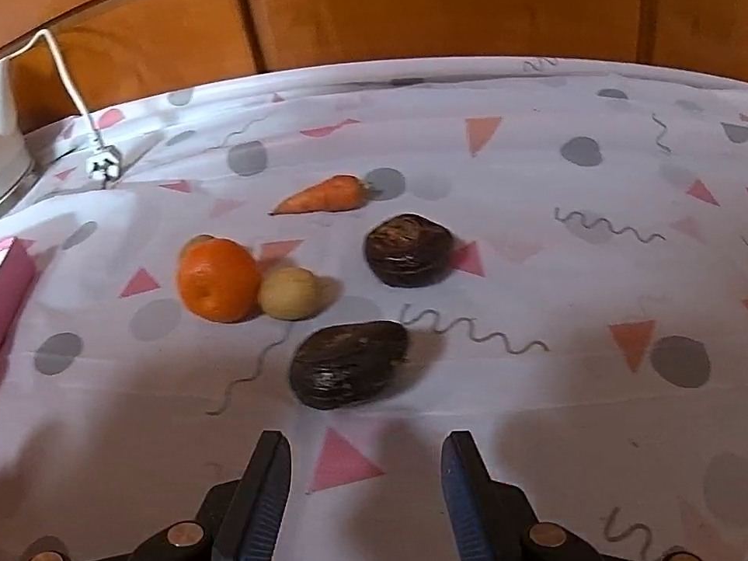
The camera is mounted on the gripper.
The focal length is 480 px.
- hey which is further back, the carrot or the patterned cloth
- The carrot is the farther one.
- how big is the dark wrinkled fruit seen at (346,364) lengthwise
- Around 0.044 m, longest side.
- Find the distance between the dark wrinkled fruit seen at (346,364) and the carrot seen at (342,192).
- 0.141 m
